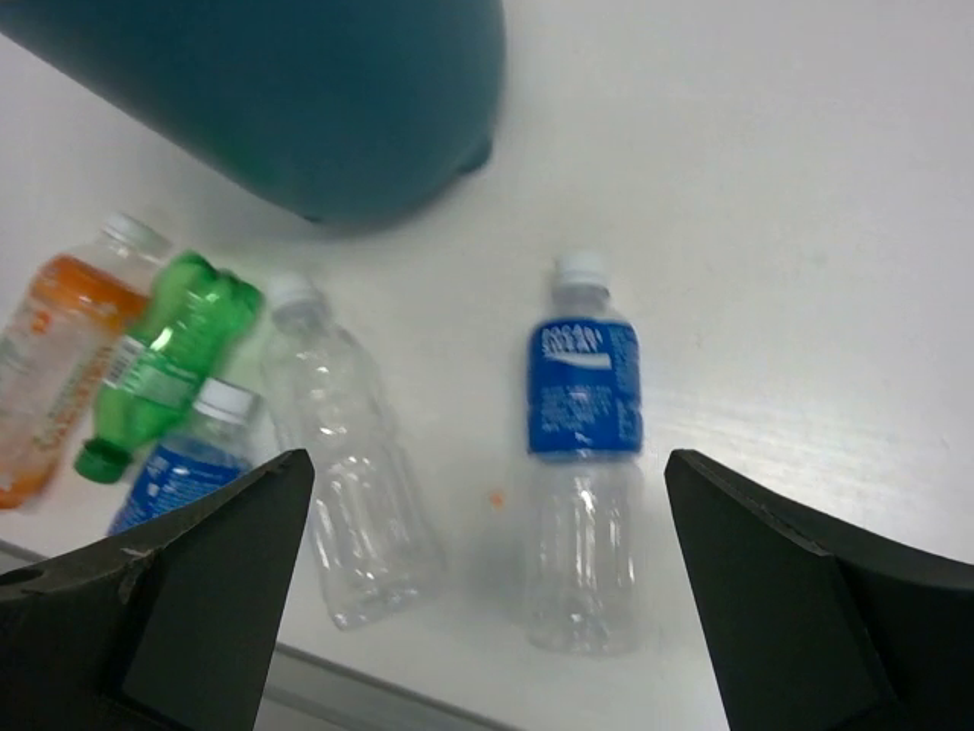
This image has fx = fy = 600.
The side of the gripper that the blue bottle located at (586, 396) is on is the right.
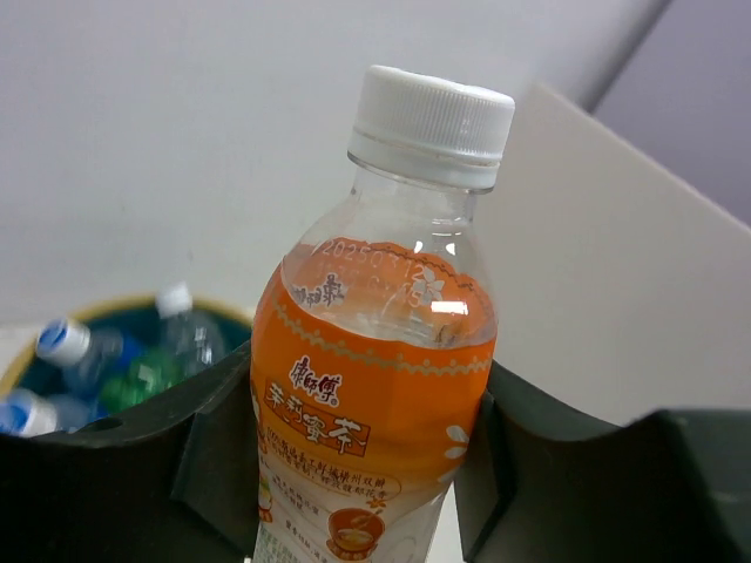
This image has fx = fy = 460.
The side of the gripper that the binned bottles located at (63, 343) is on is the left.
